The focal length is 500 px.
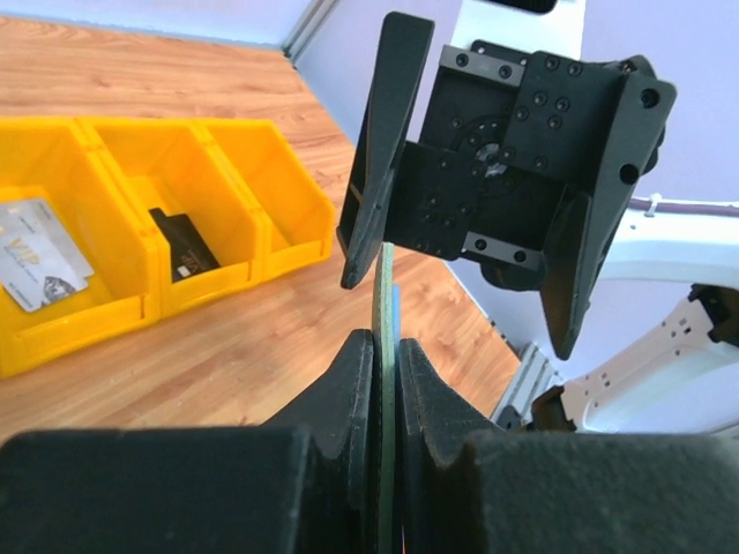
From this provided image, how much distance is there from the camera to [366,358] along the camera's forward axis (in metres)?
0.117

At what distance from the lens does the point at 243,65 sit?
2.635ft

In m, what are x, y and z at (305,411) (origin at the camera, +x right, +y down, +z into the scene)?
(-0.011, 0.023, 0.087)

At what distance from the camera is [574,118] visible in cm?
21.2

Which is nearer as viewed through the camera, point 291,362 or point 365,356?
point 365,356

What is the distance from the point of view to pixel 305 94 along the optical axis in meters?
0.881

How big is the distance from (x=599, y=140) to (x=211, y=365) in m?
0.385

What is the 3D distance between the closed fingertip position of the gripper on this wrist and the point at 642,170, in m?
0.126

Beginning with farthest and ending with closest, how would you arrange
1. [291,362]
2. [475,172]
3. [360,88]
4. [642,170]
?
1. [360,88]
2. [291,362]
3. [475,172]
4. [642,170]

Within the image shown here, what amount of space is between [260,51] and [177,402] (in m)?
0.660

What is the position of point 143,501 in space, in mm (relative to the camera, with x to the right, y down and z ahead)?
(-14, 14, 31)

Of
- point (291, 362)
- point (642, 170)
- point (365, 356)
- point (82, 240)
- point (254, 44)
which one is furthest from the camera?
point (254, 44)

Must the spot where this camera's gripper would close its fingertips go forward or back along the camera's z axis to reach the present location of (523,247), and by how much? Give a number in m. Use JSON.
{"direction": "forward", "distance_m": 0.094}

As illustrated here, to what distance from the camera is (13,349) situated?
0.335 meters

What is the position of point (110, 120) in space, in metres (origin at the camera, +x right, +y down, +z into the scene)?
(-0.230, -0.139, 0.453)

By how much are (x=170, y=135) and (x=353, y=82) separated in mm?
518

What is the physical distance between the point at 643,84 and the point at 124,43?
0.658 metres

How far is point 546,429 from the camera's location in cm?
61.7

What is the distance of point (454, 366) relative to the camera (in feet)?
2.365

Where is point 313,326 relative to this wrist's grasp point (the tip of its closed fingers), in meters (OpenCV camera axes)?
(-0.070, 0.037, 0.434)

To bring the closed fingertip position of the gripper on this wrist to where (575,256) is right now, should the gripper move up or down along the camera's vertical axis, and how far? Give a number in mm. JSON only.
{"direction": "up", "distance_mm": 28}

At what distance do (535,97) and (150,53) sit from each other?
621mm

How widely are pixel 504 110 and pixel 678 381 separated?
15.42 inches

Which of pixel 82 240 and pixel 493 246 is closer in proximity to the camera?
pixel 493 246

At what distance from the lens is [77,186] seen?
43.0 cm

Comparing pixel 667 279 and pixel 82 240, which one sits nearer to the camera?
pixel 667 279

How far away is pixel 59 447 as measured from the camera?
0.111 feet
